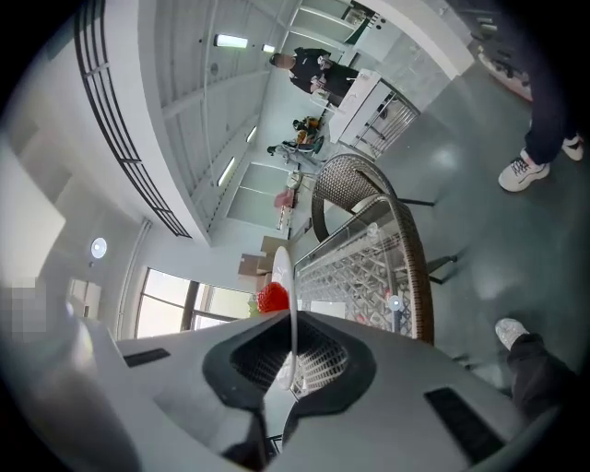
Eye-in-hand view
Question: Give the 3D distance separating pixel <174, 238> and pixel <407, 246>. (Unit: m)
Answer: 5.006

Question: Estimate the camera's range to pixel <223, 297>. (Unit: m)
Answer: 3.607

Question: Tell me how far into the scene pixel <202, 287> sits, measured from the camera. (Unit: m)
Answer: 3.544

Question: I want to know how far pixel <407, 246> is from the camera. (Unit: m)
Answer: 0.199

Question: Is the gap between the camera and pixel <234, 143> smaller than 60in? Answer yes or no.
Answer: No.

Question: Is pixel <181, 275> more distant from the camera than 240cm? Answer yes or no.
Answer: Yes.

